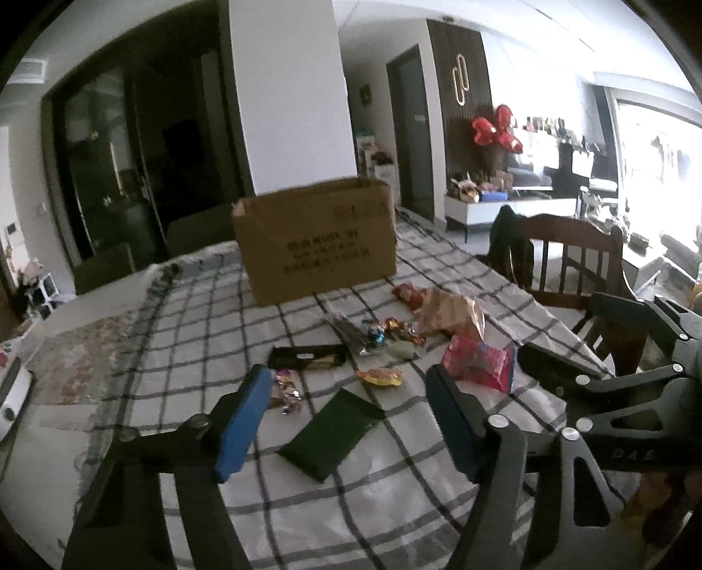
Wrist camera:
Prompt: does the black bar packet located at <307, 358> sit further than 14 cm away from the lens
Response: Yes

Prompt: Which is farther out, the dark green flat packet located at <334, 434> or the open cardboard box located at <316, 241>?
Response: The open cardboard box

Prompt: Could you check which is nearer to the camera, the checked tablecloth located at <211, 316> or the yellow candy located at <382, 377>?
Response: The yellow candy

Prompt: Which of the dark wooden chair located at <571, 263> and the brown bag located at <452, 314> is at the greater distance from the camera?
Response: The dark wooden chair

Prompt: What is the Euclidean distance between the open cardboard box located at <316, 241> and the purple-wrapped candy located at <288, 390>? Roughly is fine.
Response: 21 cm

